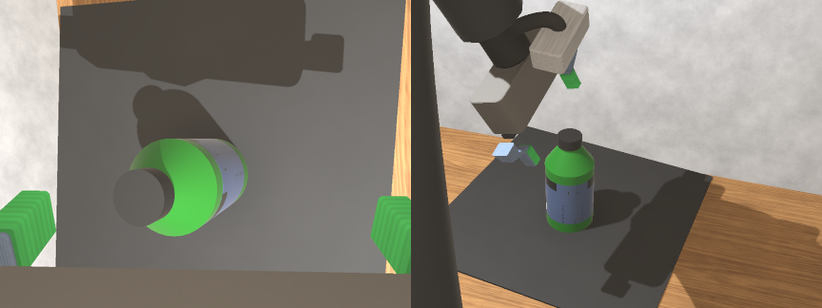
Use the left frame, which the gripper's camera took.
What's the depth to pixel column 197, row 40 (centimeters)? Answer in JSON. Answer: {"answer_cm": 30.7}
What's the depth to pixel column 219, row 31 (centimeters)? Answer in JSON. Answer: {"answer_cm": 30.0}
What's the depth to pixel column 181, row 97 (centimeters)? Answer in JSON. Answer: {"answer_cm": 31.4}
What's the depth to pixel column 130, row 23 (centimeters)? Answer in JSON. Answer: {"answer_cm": 32.7}
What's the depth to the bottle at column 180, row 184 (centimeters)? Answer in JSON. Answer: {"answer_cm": 19.5}
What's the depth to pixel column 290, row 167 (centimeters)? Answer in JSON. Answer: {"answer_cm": 28.6}
